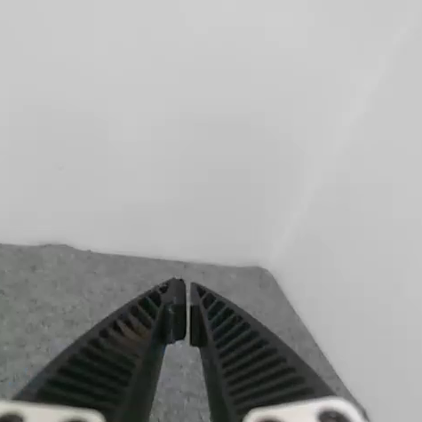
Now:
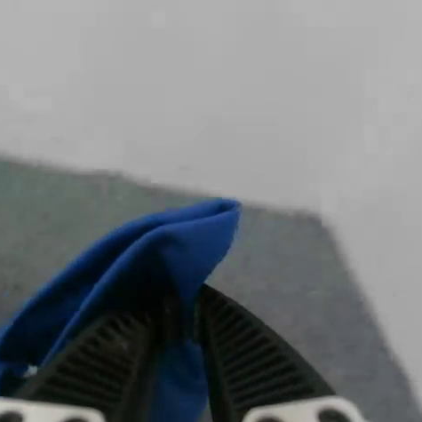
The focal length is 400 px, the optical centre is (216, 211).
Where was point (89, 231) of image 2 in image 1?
[40, 300]
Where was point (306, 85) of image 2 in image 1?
[240, 141]
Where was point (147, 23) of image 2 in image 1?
[86, 96]
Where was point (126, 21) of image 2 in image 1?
[67, 95]
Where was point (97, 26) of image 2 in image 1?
[38, 101]
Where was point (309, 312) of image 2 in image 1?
hidden
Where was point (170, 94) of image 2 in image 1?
[114, 159]
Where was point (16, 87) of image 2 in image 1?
out of view
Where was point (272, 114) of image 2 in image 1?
[212, 169]
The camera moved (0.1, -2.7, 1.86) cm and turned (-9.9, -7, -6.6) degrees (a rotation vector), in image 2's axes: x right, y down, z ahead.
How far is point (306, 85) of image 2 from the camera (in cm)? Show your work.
In image 1: (240, 141)
Lens distortion: small
Without the rotation = (240, 141) rotated by (9.9, 7, 6.6) degrees = (305, 71)
Shift in y = 71 - 85 = -14 px
Pixels from centre = 71 - 211 = -140 px
Depth = (focal length * move down - pixels from centre * move ahead) / shift = (400 * (-2.7) - (-140) * 1.86) / (-14) = (-1080 - (-260.4)) / (-14) = -819.6 / (-14) = 58.5 cm
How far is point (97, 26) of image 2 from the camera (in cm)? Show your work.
In image 1: (38, 101)
Lens distortion: small
Without the rotation = (38, 101) rotated by (9.9, 7, 6.6) degrees = (102, 11)
Shift in y = 11 - 26 = -15 px
Pixels from centre = 11 - 211 = -200 px
Depth = (focal length * move down - pixels from centre * move ahead) / shift = (400 * (-2.7) - (-200) * 1.86) / (-15) = (-1080 - (-372)) / (-15) = -708 / (-15) = 47.2 cm
